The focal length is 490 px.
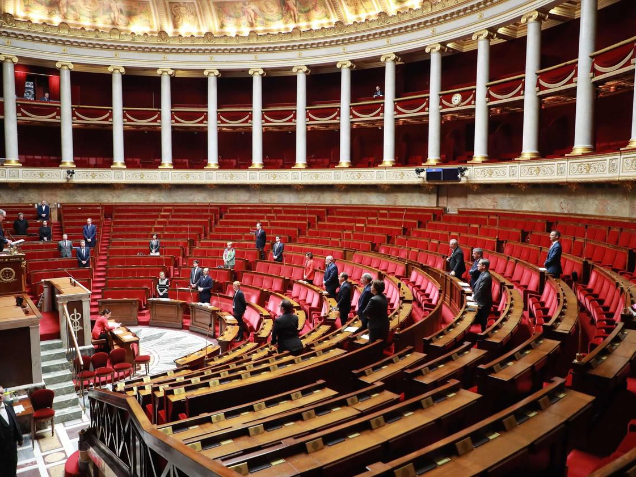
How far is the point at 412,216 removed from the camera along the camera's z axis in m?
17.2

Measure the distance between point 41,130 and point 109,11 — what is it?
649 centimetres

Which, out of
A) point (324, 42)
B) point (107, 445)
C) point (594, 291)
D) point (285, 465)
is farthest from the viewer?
point (324, 42)

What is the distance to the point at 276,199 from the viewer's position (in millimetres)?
21947

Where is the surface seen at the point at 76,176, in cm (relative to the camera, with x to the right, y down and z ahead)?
(-1014, -260, 2110)

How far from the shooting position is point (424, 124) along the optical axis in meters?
22.0

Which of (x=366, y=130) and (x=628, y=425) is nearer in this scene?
(x=628, y=425)

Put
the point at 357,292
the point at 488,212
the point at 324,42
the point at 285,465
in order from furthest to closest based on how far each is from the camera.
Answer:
the point at 324,42
the point at 488,212
the point at 357,292
the point at 285,465

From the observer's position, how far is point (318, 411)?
11.3 feet

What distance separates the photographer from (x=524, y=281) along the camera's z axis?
8201mm

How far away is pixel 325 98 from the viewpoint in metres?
24.4

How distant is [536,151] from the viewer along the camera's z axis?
1488 centimetres

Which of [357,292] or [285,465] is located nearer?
[285,465]

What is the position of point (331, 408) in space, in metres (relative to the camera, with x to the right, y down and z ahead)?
(0.10, 1.21, 3.52)

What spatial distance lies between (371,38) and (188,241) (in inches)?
429

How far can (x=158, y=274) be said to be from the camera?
1400 centimetres

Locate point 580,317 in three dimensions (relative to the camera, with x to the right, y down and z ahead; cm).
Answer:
(318, 96, 592)

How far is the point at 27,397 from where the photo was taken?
7554 millimetres

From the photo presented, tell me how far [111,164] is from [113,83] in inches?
154

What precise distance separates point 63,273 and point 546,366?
487 inches

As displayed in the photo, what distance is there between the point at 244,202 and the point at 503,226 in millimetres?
12365

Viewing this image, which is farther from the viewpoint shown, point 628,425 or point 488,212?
point 488,212

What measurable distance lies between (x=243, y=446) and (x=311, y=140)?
22749 mm
